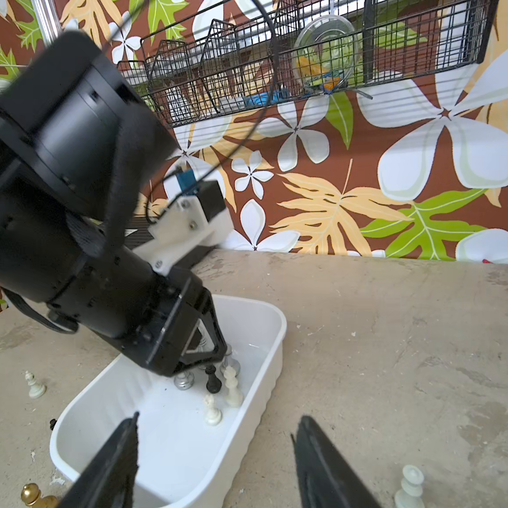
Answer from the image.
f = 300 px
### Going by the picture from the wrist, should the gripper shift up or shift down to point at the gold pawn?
Down.

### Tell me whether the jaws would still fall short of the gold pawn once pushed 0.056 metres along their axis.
Yes.

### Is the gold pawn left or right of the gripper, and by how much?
0.153 metres to the left.

